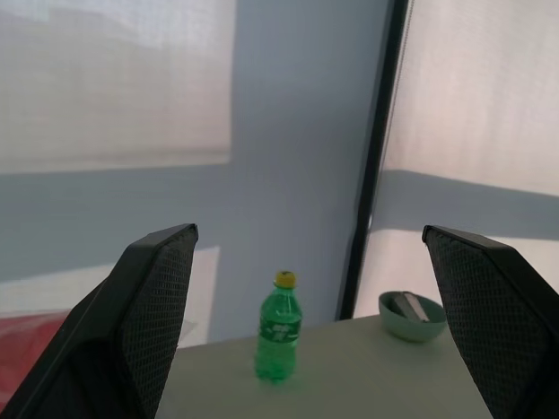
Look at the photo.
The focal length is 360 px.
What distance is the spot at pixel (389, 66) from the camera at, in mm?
About 847 millimetres.

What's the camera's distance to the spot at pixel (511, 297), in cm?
About 6.7 centimetres.

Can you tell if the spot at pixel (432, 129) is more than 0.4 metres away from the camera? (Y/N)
Y.

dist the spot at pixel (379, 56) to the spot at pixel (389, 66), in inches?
About 1.5 inches.

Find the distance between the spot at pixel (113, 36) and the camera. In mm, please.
About 577 millimetres.

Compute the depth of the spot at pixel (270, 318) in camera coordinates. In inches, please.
About 19.3 inches.

